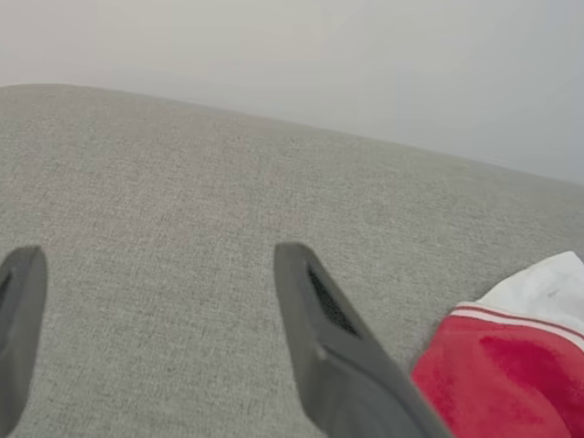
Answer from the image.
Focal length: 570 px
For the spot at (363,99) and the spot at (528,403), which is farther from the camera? the spot at (363,99)
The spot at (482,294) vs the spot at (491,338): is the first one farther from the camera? yes
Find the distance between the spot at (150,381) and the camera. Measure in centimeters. 23.5 cm
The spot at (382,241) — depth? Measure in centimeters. 33.3 cm
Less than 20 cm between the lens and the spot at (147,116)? no
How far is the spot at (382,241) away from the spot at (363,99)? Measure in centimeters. 30.7 cm
